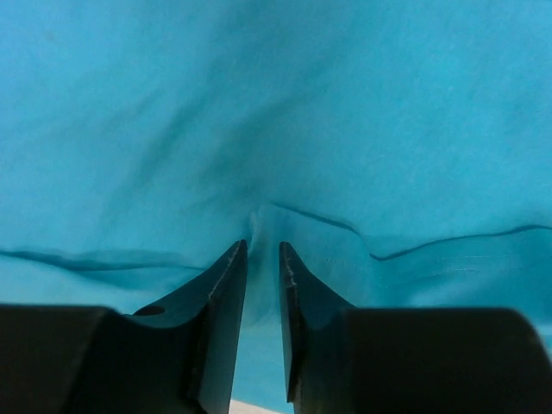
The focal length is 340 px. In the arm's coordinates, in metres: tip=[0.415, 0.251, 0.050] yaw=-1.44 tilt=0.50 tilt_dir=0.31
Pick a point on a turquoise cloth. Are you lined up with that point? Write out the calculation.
Turquoise cloth: pixel (371, 134)
Going straight down, the gripper lands at: (268, 226)
Gap right in the image ~ 0.046 m
Gap up in the image ~ 0.046 m
Image right, in the arm's axes = (cos(yaw), sin(yaw)) = (cos(-1.44), sin(-1.44)) = (0.130, -0.991)
Image up, in the arm's axes = (-sin(yaw), cos(yaw)) = (0.991, 0.130)
Move = gap right * image right + gap up * image up = 0.046 * (0.130, -0.991) + 0.046 * (0.991, 0.130) = (0.052, -0.040) m
Target = tip + move = (0.415, 0.251) + (0.052, -0.040) = (0.467, 0.211) m
Length of the move = sqrt(0.052**2 + (-0.040)**2) = 0.066 m
Lined up (within 0.02 m)? 0.066 >= 0.02, so no
